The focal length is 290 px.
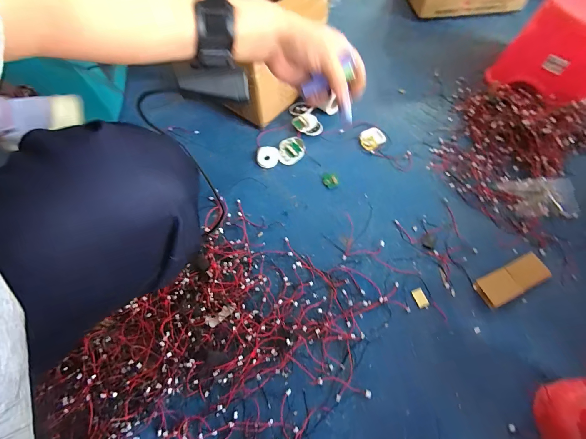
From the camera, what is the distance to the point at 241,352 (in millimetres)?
506

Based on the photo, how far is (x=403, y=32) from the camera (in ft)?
3.043

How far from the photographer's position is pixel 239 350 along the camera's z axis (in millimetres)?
506

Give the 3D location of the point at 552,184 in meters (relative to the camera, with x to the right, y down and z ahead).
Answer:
(0.577, -0.078, 0.652)

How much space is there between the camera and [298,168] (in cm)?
69.6

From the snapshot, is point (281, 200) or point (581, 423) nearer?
point (581, 423)

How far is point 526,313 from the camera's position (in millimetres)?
532

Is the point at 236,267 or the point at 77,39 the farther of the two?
the point at 236,267

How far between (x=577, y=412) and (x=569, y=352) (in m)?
0.115

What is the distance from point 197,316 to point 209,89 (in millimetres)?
394

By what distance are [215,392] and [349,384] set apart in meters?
0.222

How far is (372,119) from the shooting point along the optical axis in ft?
2.529

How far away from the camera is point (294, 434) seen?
17.74 inches

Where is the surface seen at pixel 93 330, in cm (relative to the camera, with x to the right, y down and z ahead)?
(-33.7, 18.7, 49.4)

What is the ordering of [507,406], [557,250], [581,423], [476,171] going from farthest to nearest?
[476,171], [557,250], [507,406], [581,423]

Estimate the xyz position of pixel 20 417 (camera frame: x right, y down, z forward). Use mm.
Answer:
(-189, 138, 204)

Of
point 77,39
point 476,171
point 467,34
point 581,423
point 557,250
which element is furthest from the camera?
point 467,34

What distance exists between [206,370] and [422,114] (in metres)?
0.770

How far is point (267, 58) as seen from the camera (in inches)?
12.34

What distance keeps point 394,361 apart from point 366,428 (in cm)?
11.2

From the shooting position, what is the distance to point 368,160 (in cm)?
70.4

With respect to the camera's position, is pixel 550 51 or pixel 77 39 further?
pixel 550 51

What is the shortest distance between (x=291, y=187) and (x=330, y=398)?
42.1cm
